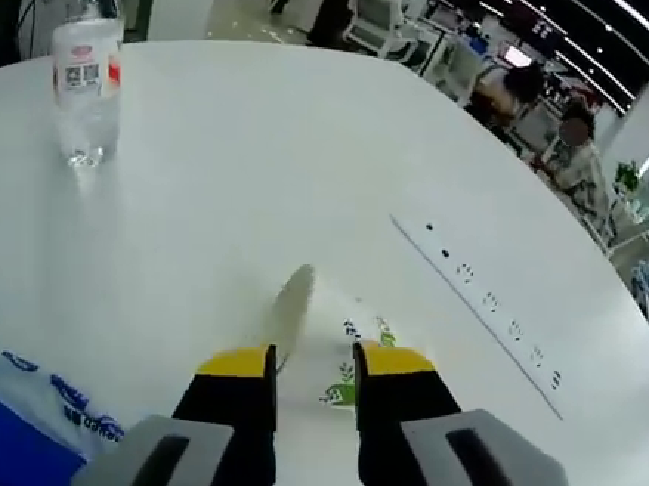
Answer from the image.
Seen from the camera, the surface at (370,154) lies at a depth of 0.37m.
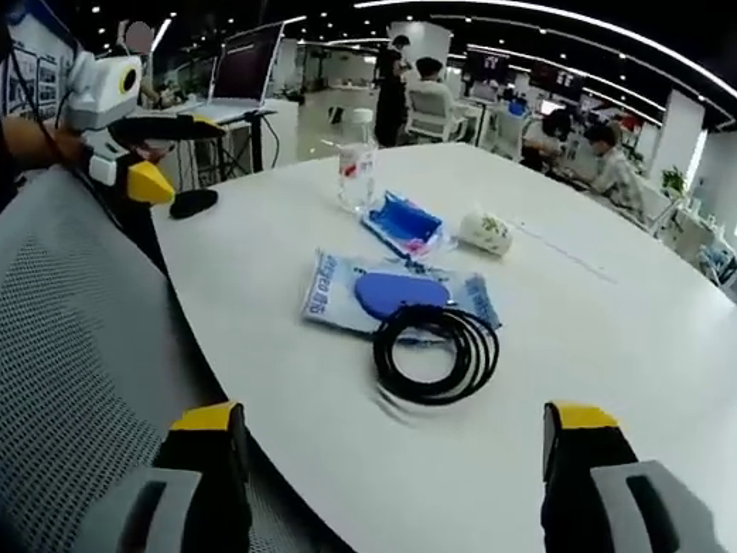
Seen from the camera, the surface at (290,374) lies at a depth of 0.26m.
